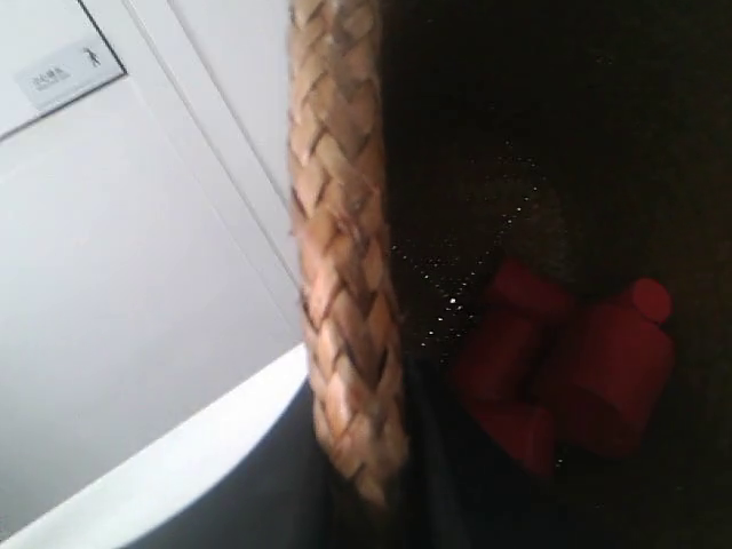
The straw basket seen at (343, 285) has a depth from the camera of 73 mm.
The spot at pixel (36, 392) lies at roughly 1022 mm from the camera.
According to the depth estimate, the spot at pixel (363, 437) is 77 mm from the camera.
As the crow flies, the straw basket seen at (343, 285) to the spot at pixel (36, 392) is 1143 mm.
